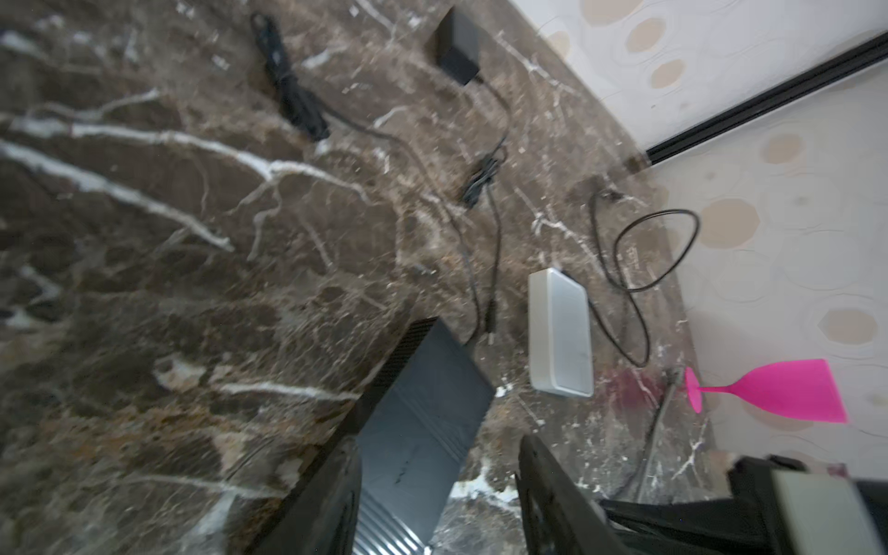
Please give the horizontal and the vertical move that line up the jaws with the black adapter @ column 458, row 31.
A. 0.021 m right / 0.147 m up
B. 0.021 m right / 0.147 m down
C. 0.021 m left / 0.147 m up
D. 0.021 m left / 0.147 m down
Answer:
A. 0.021 m right / 0.147 m up
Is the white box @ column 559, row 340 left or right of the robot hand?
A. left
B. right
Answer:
B. right
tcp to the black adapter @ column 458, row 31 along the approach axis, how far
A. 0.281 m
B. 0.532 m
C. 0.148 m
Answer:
A. 0.281 m
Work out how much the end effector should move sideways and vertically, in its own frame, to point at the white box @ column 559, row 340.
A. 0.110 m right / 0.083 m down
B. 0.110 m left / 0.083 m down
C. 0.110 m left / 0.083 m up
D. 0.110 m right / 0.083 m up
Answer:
A. 0.110 m right / 0.083 m down
